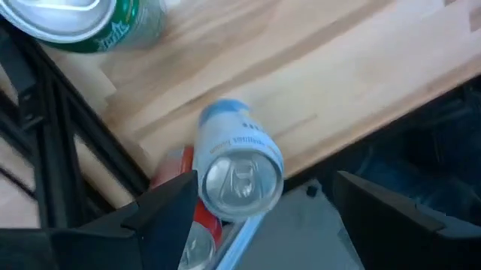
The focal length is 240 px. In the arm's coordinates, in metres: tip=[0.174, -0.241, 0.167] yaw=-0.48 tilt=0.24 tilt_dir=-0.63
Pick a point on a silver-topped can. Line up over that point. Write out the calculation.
Silver-topped can: at (237, 156)
Going straight down, the gripper lands at: (241, 141)
Offset right in the image ≈ -0.003 m
Offset up in the image ≈ -0.006 m
Image right, in the arm's axes = (cos(yaw), sin(yaw)) = (cos(-0.48), sin(-0.48)) = (0.887, -0.462)
Image up, in the arm's axes = (-sin(yaw), cos(yaw)) = (0.462, 0.887)
Move = offset right × image right + offset up × image up = -0.003 × (0.887, -0.462) + (-0.006) × (0.462, 0.887) = (-0.005, -0.004) m
Goal = tip + move = (0.174, -0.241) + (-0.005, -0.004) = (0.169, -0.245) m
Distance to move = √((-0.005)² + (-0.004)²) = 0.006 m
Lined up before the move (within 0.02 m)? 0.006 < 0.02, so yes
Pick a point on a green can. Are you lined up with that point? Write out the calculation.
Green can: at (86, 26)
Going straight down, the gripper lands at: (241, 141)
Offset right in the image ≈ -0.074 m
Offset up in the image ≈ 0.065 m
Image right, in the arm's axes = (cos(yaw), sin(yaw)) = (cos(-0.48), sin(-0.48)) = (0.887, -0.462)
Image up, in the arm's axes = (-sin(yaw), cos(yaw)) = (0.462, 0.887)
Move = offset right × image right + offset up × image up = -0.074 × (0.887, -0.462) + 0.065 × (0.462, 0.887) = (-0.036, 0.092) m
Goal = tip + move = (0.174, -0.241) + (-0.036, 0.092) = (0.138, -0.149) m
Distance to move = √((-0.036)² + 0.092²) = 0.099 m
Lined up (within 0.02 m)? 0.099 ≥ 0.02, so no
